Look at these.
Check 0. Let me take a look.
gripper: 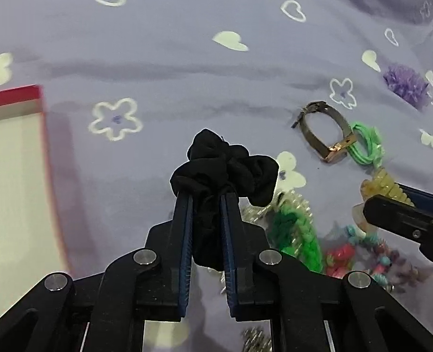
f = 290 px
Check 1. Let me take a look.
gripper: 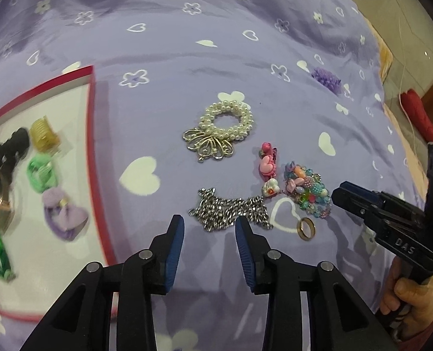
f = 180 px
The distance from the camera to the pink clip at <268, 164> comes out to 17 centimetres.
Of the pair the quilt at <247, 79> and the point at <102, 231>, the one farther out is the quilt at <247, 79>.
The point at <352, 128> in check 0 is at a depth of 27 centimetres.
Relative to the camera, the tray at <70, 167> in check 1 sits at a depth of 14 centimetres.
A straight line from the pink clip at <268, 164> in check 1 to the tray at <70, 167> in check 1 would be 20 centimetres long.
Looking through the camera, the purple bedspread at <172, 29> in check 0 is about 27 centimetres away.
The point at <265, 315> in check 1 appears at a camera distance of 11 centimetres.
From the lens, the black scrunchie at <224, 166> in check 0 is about 13 centimetres away.
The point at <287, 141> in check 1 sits 21 centimetres from the camera.
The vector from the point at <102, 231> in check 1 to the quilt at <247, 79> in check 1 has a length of 26 centimetres.
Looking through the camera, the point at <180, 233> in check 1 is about 10 centimetres away.
